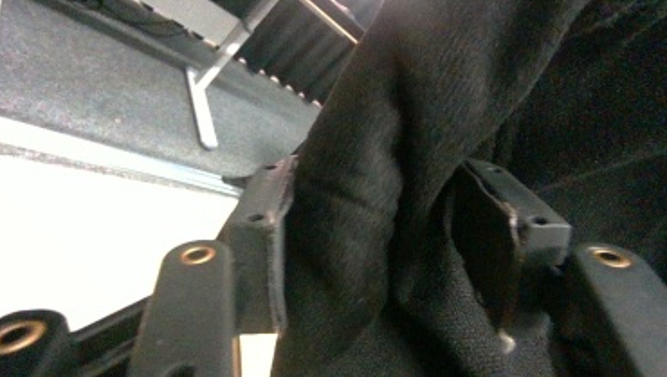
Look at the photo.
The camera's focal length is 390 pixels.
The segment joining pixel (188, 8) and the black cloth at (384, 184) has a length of 1.7 m.
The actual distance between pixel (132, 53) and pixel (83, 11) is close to 0.2 m.
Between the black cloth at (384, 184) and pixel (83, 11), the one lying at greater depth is pixel (83, 11).
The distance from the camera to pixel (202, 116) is 1.6 m.
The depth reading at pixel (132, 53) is 1.6 m.
